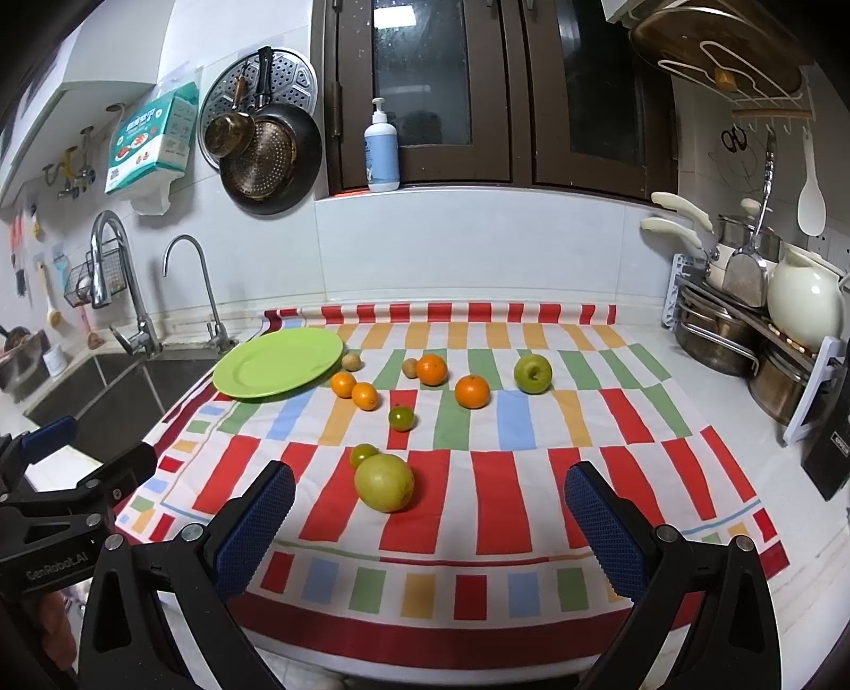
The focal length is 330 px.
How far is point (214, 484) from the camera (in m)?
0.277
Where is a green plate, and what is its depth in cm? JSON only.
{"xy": [275, 362], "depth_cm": 49.8}
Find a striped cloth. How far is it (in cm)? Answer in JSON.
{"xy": [485, 576], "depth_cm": 20.4}
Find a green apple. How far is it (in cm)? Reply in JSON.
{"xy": [532, 372], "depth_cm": 39.1}
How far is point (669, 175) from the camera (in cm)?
48.9
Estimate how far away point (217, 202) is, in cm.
53.0
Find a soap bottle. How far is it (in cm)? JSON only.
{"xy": [382, 137], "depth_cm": 47.4}
